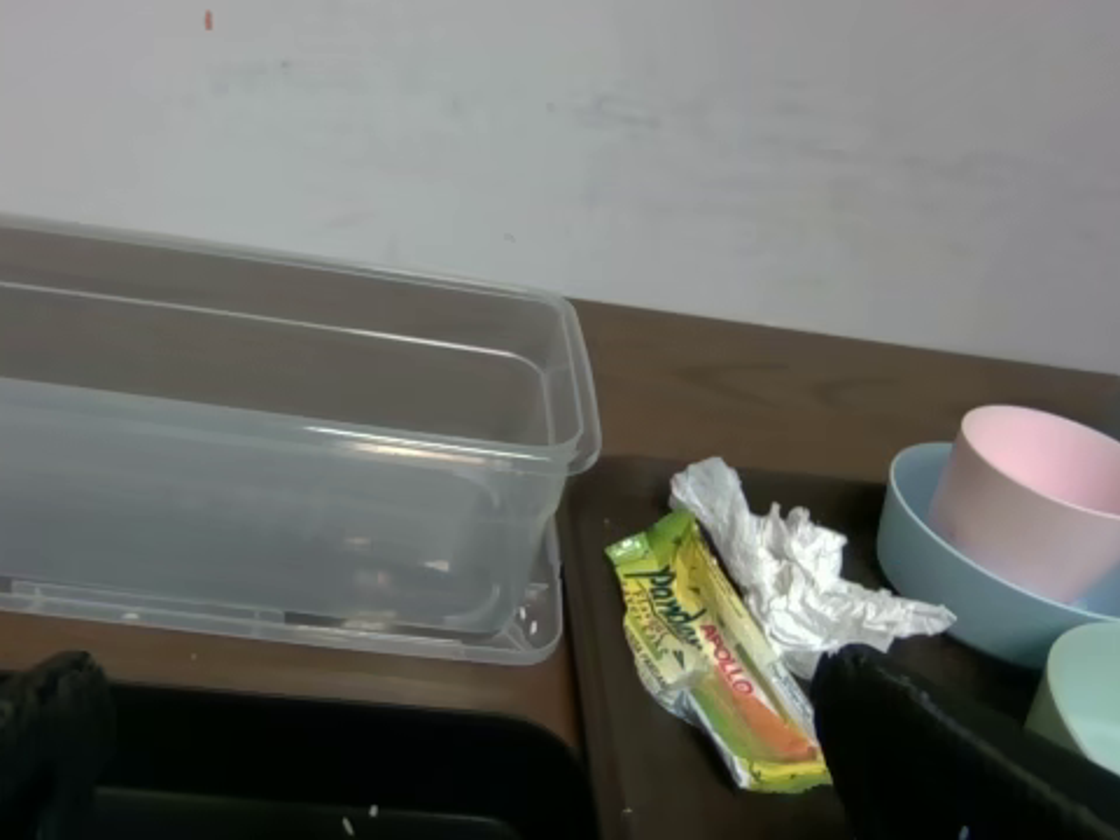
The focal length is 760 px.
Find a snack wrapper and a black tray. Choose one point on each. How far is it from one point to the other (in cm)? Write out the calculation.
Snack wrapper: at (715, 675), depth ≈ 29.8 cm
Black tray: at (236, 766), depth ≈ 23.7 cm
Difference across the image ≈ 17.1 cm
Depth difference = 29.8 - 23.7 = 6.1 cm
Total distance = sqrt(difference across the image^2 + depth difference^2) = sqrt(17.1^2 + 6.1^2) = 18.2 cm
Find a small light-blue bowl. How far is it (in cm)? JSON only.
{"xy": [1009, 626], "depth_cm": 31.1}
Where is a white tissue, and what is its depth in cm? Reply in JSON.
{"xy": [817, 614], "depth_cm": 31.5}
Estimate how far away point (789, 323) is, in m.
0.62
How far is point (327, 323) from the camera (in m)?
0.35
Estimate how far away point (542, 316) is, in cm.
34.1
